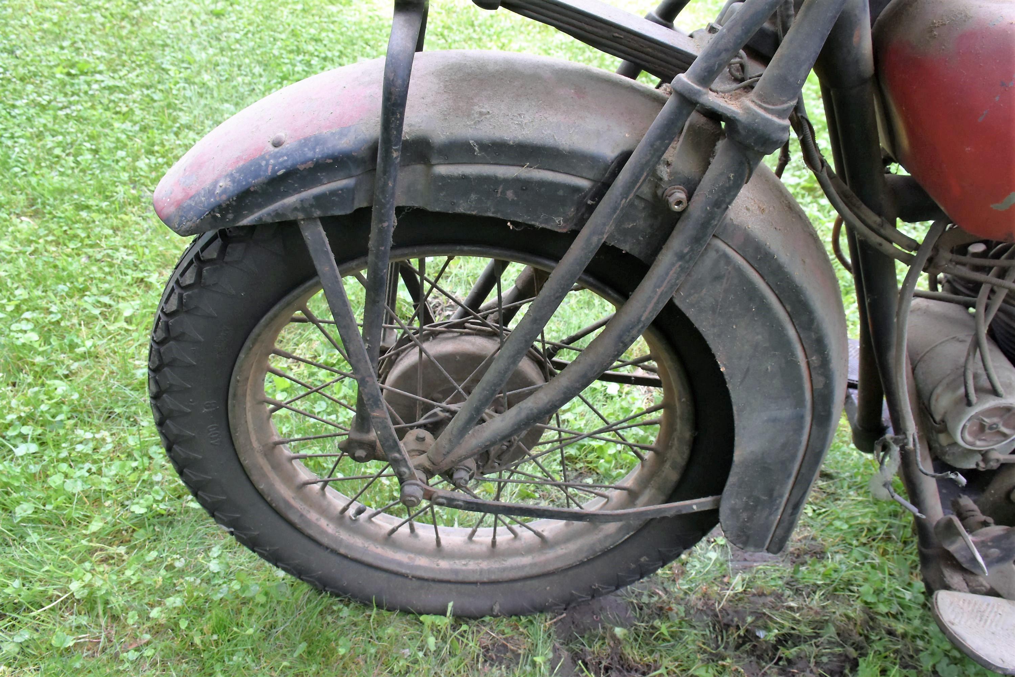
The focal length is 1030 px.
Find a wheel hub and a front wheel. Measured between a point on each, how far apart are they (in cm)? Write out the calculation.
Wheel hub: pixel (450, 395), depth ≈ 121.4 cm
Front wheel: pixel (433, 353), depth ≈ 119.8 cm
Gap in the image plane ≈ 5.3 cm
Depth gap = 121.4 - 119.8 = 1.6 cm
Total distance = sqrt(gap in the image plane^2 + depth gap^2) = sqrt(5.3^2 + 1.6^2) = 5.5 cm
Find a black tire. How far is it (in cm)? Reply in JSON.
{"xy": [229, 494], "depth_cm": 116.9}
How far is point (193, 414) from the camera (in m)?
1.092
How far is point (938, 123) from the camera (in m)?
0.939
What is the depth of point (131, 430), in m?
1.540
